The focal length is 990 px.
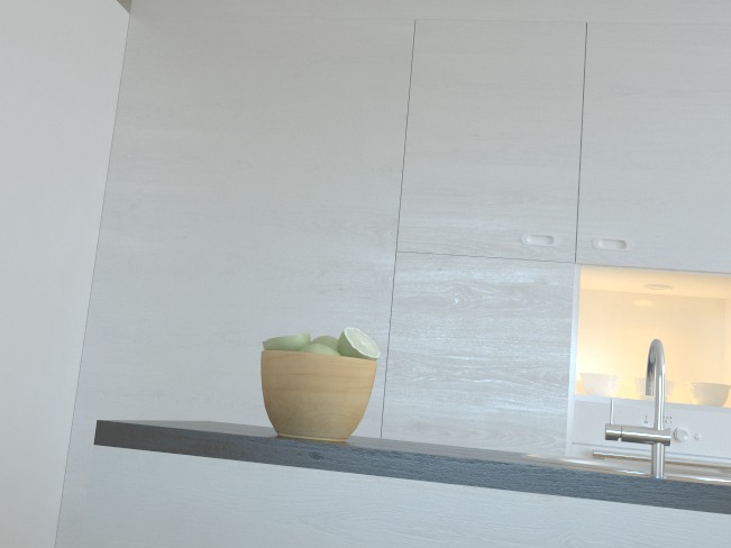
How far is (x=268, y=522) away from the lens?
5.14 feet

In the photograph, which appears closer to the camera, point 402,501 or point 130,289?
point 402,501

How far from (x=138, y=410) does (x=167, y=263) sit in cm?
53

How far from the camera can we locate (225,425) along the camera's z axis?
2037 millimetres

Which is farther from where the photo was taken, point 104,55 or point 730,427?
point 104,55

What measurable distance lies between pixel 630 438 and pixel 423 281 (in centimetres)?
188

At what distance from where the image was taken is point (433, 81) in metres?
3.50

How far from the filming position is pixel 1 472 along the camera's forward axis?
3.06 m

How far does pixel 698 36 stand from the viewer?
133 inches

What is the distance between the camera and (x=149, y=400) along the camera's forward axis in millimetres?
3492

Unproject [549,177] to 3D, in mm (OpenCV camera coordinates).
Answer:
(626, -328, 3392)

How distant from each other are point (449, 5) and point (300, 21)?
551 millimetres

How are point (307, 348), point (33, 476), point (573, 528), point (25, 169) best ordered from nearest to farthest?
point (573, 528), point (307, 348), point (25, 169), point (33, 476)

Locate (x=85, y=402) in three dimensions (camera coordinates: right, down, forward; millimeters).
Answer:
(-991, 455, 3526)

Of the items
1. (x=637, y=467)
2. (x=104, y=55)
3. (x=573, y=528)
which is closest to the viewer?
(x=573, y=528)

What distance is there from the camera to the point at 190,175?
359 centimetres

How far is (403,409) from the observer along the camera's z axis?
336 centimetres

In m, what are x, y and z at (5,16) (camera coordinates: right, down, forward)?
(-1.06, -0.76, 2.85)

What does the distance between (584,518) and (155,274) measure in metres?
2.35

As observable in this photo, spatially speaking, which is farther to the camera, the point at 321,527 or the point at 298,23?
the point at 298,23

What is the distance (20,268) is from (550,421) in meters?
1.76

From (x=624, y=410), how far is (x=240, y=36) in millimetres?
1890

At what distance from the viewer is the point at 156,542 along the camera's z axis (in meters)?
1.59
